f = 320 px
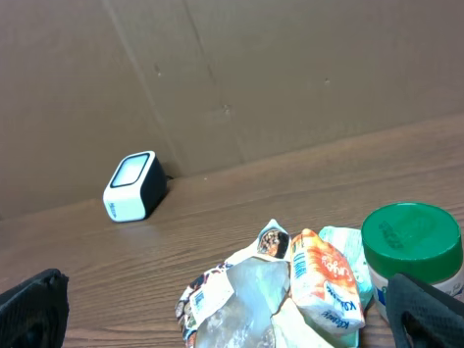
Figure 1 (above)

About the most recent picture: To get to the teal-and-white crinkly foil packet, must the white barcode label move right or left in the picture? right
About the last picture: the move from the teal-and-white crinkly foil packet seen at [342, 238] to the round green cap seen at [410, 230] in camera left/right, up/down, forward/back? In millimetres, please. 21 right, 24 up and 85 back
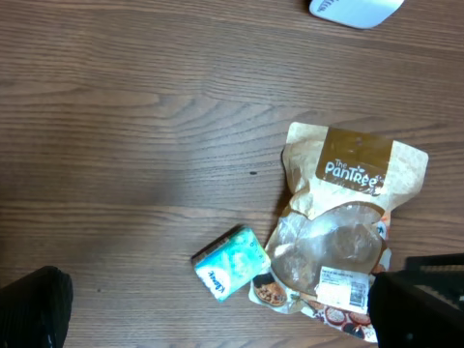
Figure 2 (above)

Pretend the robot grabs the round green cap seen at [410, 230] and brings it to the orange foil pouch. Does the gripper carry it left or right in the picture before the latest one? left
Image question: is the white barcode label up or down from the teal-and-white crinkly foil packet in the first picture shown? down
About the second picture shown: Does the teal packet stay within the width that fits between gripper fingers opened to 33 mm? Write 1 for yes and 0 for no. 0
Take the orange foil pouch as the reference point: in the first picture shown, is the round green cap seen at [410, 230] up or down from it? up
